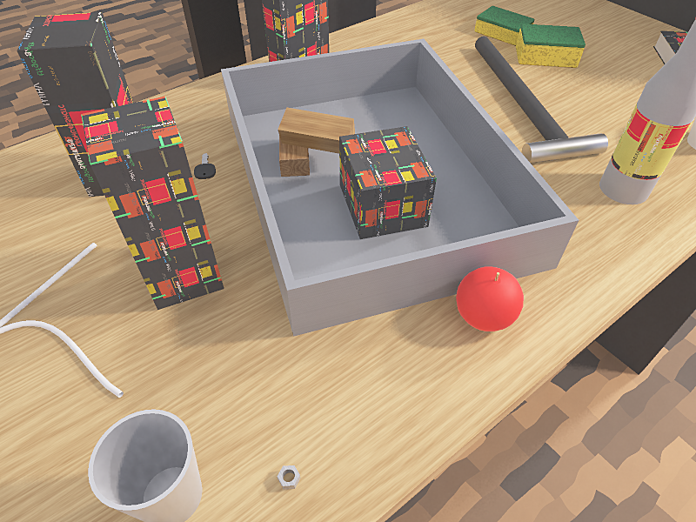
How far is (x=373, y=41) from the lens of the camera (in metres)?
0.927

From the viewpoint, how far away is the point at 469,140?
69.2 centimetres

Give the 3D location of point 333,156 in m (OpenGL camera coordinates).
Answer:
(-0.019, 0.142, -0.708)

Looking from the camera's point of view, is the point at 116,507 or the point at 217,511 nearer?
the point at 116,507

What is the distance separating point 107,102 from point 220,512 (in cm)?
43.1

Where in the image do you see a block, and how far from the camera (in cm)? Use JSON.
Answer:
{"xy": [314, 130], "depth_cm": 65.1}

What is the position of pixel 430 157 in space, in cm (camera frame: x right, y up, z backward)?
(11.1, 14.0, -70.8)

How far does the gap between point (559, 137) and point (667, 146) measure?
0.468ft

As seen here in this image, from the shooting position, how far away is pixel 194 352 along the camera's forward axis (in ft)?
1.676

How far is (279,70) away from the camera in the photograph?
734 millimetres

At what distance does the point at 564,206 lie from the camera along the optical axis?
53.9 cm

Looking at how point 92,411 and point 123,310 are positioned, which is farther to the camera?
point 123,310

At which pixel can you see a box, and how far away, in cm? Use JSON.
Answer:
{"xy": [385, 182], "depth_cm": 55.8}

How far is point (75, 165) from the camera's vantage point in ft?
2.033

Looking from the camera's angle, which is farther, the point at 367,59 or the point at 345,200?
the point at 367,59

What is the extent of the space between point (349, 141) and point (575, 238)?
28.7 cm

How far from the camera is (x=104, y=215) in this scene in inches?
25.04

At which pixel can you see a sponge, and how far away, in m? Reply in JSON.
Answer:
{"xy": [501, 24], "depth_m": 0.909}

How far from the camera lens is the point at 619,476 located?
4.127ft

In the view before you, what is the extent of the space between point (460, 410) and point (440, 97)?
45.9cm
